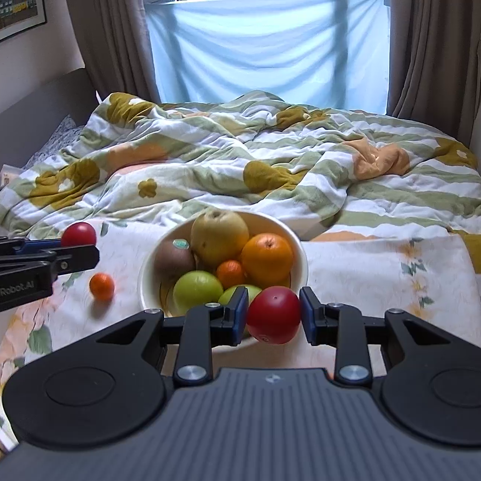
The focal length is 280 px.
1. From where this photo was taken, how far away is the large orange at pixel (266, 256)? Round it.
Approx. 29 cm.
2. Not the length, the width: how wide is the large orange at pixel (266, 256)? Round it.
Approx. 6 cm.
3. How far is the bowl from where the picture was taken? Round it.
Approx. 31 cm.
